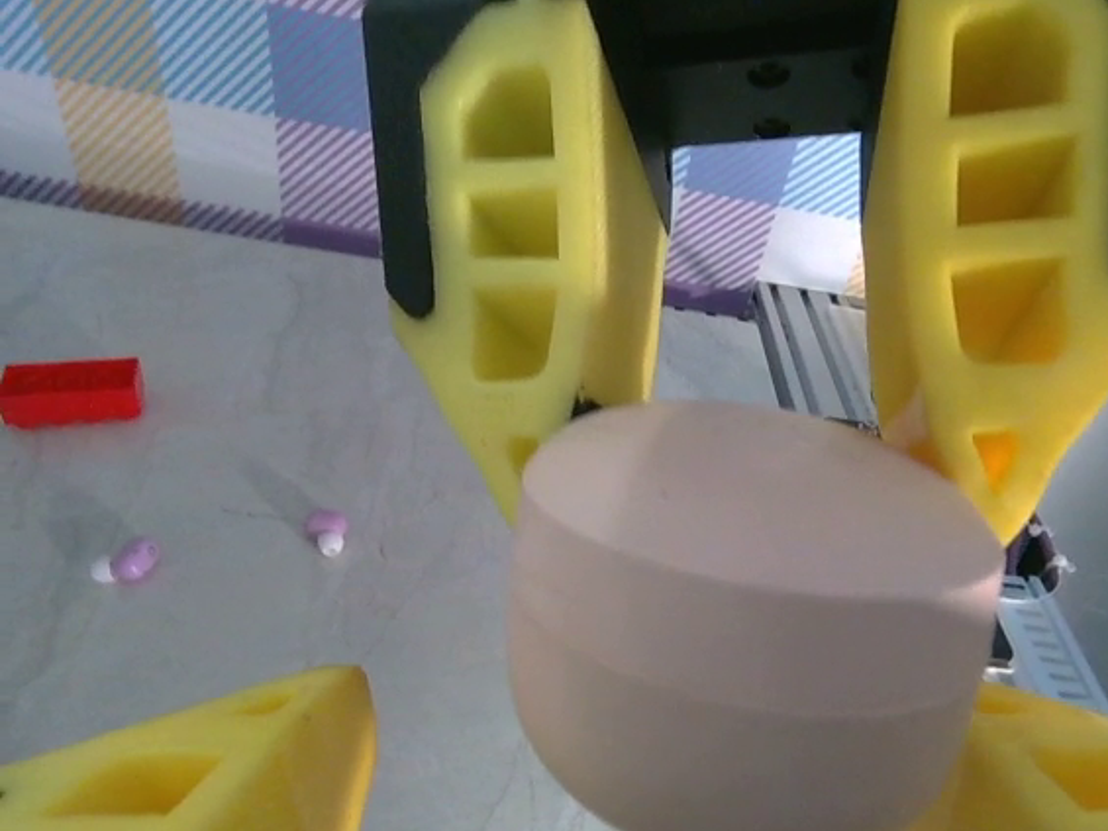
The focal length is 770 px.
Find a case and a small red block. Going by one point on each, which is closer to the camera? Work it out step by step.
Case: pixel (755, 632), depth ≈ 4.8 cm
Small red block: pixel (69, 391), depth ≈ 41.6 cm
Compare the depths: 4.8 < 41.6
Closer to the camera: case
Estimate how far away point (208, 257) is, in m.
0.59
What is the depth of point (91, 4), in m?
0.59
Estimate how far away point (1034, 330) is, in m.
0.08
